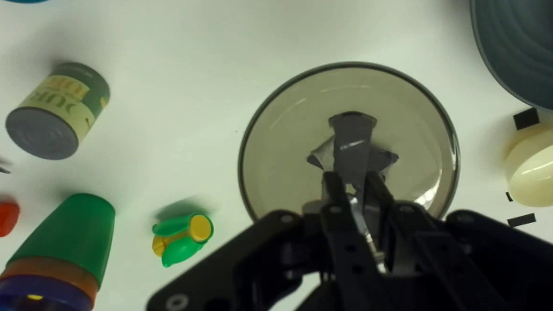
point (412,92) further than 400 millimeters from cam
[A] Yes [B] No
[B]
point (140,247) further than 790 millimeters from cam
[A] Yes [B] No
[B]
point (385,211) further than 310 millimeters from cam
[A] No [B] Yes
[A]
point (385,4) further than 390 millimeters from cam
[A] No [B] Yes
[A]
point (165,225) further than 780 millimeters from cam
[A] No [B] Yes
[A]
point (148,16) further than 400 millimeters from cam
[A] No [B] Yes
[A]
